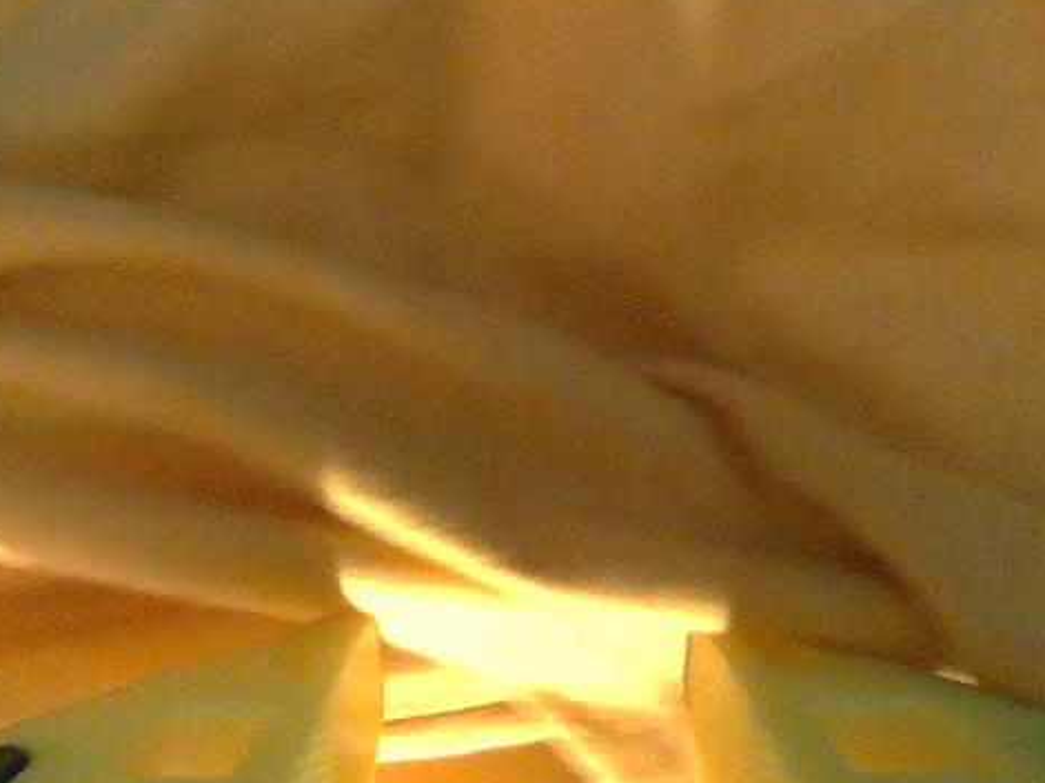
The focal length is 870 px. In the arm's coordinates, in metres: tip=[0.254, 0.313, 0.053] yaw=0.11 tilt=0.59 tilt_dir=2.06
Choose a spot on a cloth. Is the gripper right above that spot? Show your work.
Cloth: pixel (564, 234)
Spot straight below the gripper: (533, 659)
Error right in the image ~ 0.003 m
Error up in the image ~ 0.047 m
Image right, in the arm's axes = (cos(yaw), sin(yaw)) = (cos(0.11), sin(0.11)) = (0.994, 0.110)
Image up, in the arm's axes = (-sin(yaw), cos(yaw)) = (-0.110, 0.994)
Move = error right * image right + error up * image up = 0.003 * (0.994, 0.110) + 0.047 * (-0.110, 0.994) = (-0.002, 0.047) m
Target = tip + move = (0.254, 0.313) + (-0.002, 0.047) = (0.252, 0.360) m
Distance to move = sqrt((-0.002)**2 + 0.047**2) = 0.047 m
Lined up (within 0.02 m)? 0.047 >= 0.02, so no
